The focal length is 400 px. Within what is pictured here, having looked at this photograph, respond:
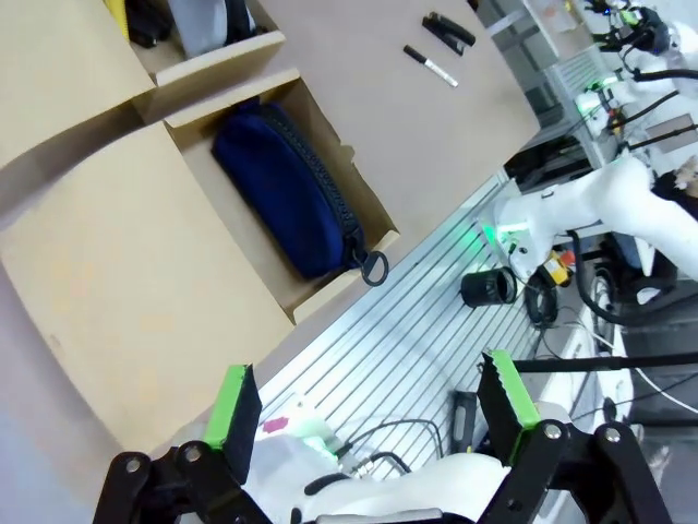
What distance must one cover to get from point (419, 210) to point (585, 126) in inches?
62.83

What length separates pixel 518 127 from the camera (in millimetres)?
864

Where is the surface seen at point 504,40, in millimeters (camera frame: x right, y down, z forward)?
(1518, -2216, 3225)

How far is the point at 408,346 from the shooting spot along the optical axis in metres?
0.758

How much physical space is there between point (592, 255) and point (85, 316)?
2871 millimetres

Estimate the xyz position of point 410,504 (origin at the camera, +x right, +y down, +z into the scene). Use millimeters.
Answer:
(58, 221, 322)

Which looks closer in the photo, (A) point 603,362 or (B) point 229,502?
(B) point 229,502

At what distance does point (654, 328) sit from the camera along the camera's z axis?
2999 millimetres

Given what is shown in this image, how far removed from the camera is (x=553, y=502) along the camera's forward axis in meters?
0.806

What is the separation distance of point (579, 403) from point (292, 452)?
84.7 cm

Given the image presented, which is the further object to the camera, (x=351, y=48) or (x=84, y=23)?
(x=351, y=48)

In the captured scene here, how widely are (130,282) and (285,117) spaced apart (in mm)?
238

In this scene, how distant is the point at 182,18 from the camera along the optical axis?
0.373m

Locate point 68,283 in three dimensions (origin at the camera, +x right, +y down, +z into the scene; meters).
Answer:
(-0.237, 0.013, 0.275)

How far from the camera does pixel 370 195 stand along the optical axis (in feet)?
1.567

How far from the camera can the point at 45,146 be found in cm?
33.7

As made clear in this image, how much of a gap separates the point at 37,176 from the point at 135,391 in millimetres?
263

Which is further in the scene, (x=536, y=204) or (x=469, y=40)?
(x=536, y=204)

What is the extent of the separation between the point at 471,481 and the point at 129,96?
488 millimetres

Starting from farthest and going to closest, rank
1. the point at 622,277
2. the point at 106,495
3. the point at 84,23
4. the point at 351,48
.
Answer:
the point at 622,277 > the point at 351,48 > the point at 84,23 > the point at 106,495

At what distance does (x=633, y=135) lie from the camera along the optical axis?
199.5 cm

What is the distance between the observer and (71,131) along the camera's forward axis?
0.355 meters

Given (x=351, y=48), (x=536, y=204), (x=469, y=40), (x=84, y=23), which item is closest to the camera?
(x=84, y=23)
